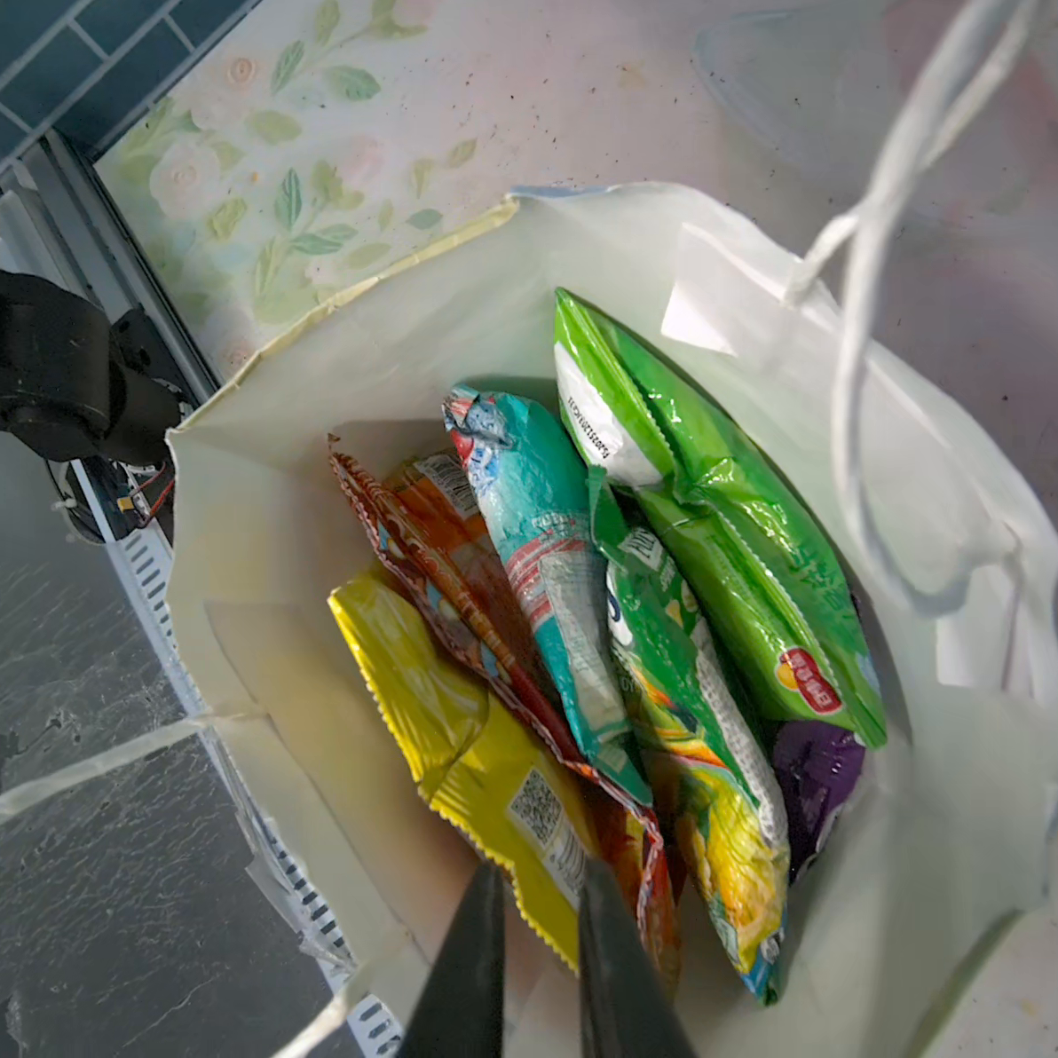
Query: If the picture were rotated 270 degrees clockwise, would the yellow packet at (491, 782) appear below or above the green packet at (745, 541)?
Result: below
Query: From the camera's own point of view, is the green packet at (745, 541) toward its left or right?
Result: right
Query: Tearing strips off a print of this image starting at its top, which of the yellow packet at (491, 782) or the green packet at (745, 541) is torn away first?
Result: the green packet
